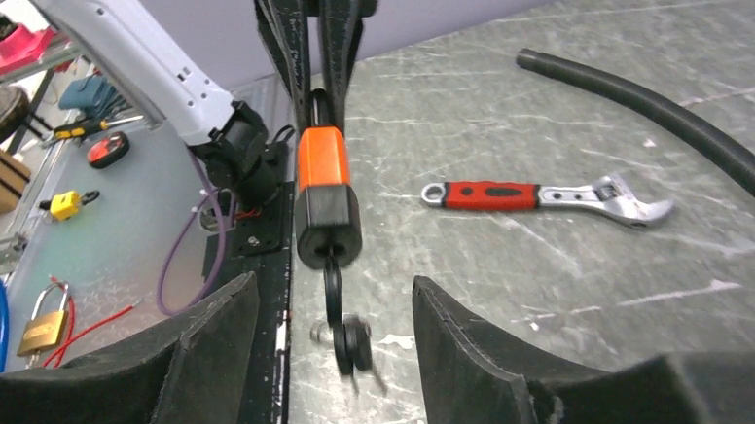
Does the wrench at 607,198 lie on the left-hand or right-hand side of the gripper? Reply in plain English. Horizontally, the wrench at 607,198 is offset from the gripper to the right.
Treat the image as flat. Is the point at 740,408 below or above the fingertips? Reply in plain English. In the image, the point at 740,408 is below the fingertips.
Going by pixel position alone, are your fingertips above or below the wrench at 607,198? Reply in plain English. In the camera image, the fingertips are below the wrench at 607,198.
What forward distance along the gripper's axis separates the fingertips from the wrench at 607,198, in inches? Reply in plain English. Measured along the approach axis, the fingertips are short of the wrench at 607,198 by 9.0 inches.
